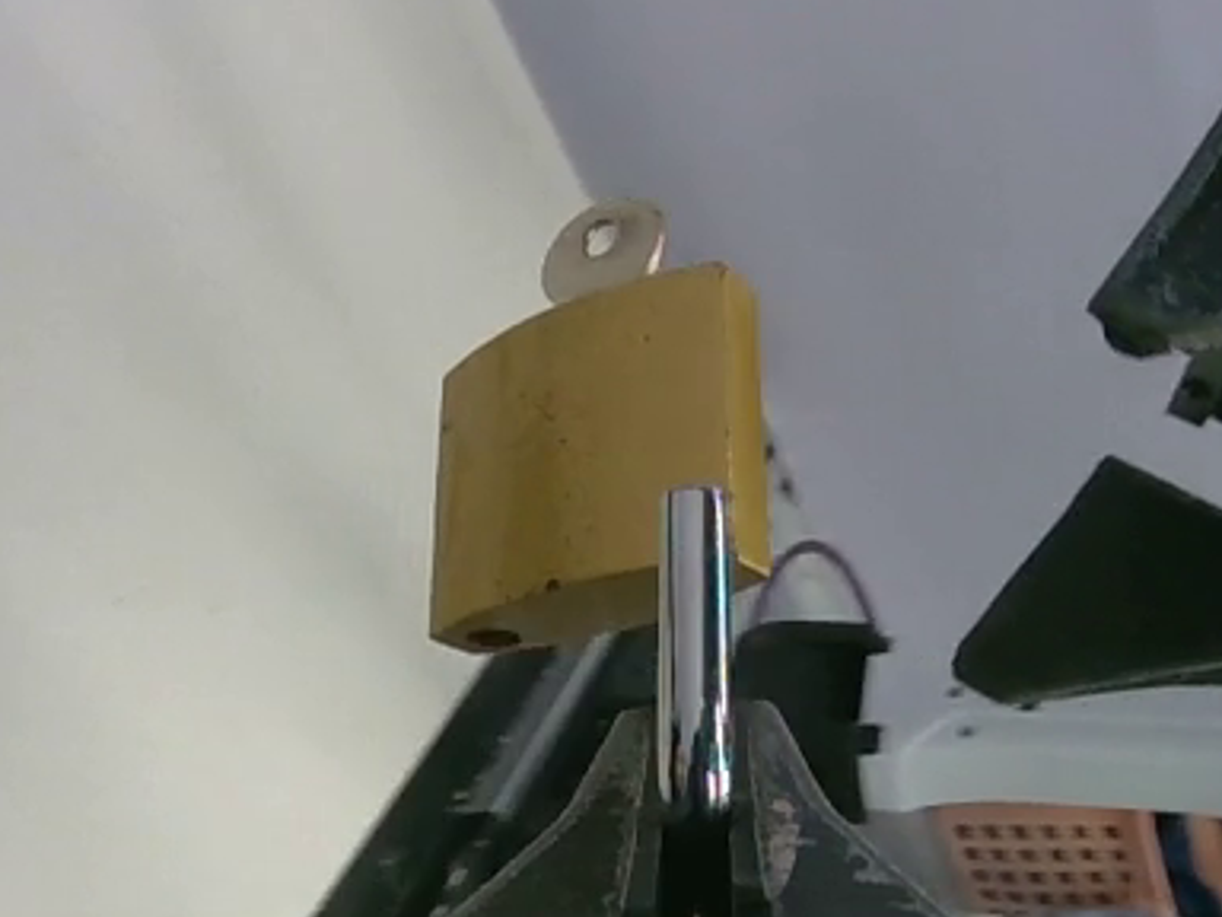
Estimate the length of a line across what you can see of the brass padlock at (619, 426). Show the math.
Physical size ≈ 4.1 cm
Opposite edges: (440, 426), (762, 426)
Size in the image = 762 − 440 = 322 px
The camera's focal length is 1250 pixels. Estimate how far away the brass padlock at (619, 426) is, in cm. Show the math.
Depth = focal length × physical size ÷ size in the image = 1250 × 4.1 ÷ 322 = 15.9 cm
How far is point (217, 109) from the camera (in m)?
0.471
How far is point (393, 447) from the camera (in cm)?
52.4
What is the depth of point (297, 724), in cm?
45.3
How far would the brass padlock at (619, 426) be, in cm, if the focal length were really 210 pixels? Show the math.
Depth = focal length × physical size ÷ size in the image = 210 × 4.1 ÷ 322 = 2.7 cm
